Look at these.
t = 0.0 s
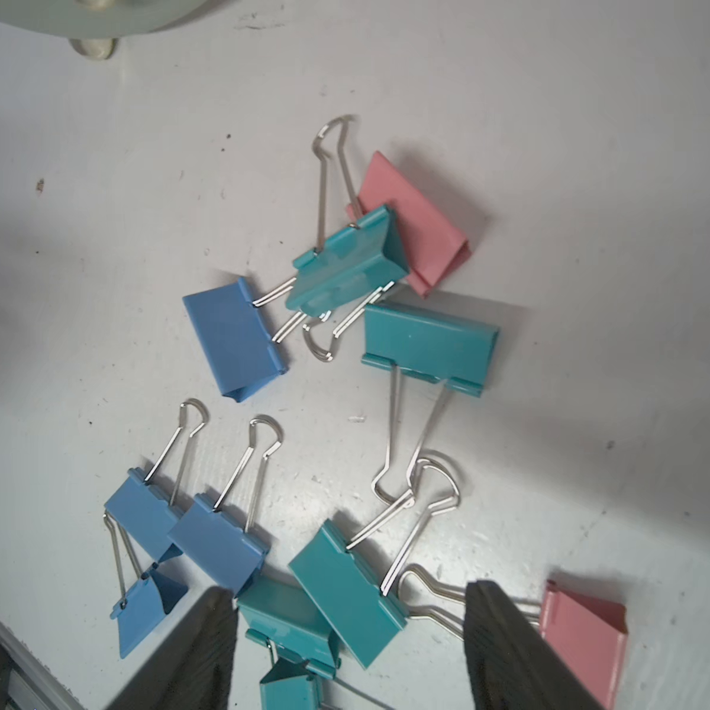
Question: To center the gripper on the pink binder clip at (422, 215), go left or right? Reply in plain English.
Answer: My answer: right.

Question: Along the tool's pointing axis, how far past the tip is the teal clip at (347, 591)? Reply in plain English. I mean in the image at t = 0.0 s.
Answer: I'd say 4.5cm.

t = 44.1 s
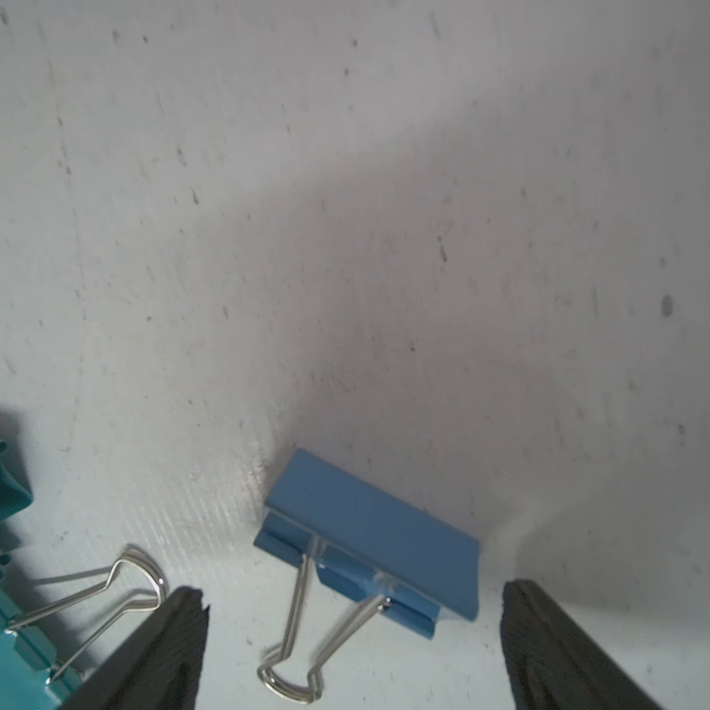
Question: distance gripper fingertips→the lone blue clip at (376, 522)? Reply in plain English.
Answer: 2.0cm in a straight line.

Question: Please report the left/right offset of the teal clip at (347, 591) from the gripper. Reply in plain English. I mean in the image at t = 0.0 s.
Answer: I'd say 0.7cm to the right.

